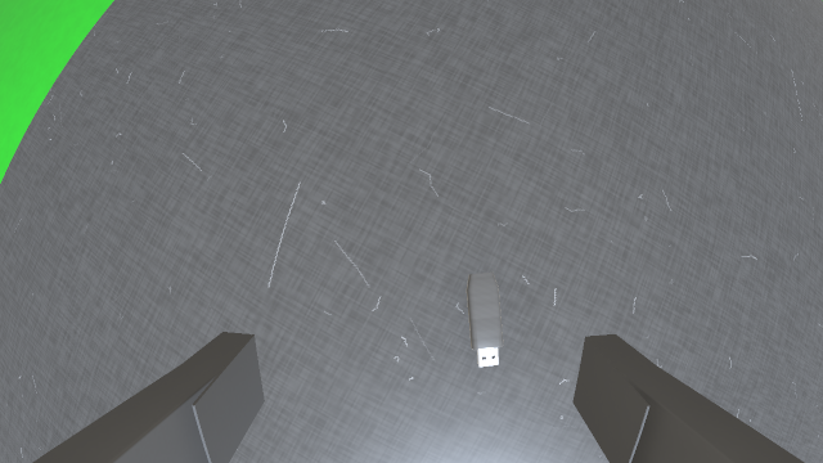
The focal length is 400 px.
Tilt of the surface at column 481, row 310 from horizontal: 0°
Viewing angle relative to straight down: 11°
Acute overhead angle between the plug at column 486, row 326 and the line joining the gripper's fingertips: 85°
